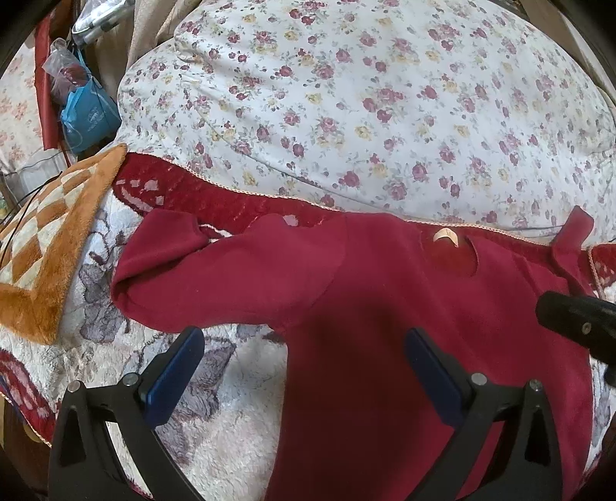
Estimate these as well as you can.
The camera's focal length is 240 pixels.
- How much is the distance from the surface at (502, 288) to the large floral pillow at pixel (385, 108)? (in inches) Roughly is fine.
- about 12 inches
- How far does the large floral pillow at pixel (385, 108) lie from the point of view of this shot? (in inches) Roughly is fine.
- about 12 inches
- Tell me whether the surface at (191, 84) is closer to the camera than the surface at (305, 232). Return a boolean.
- false
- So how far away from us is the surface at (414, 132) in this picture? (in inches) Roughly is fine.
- about 12 inches
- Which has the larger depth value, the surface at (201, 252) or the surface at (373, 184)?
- the surface at (373, 184)
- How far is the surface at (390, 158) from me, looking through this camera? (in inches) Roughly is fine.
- about 13 inches
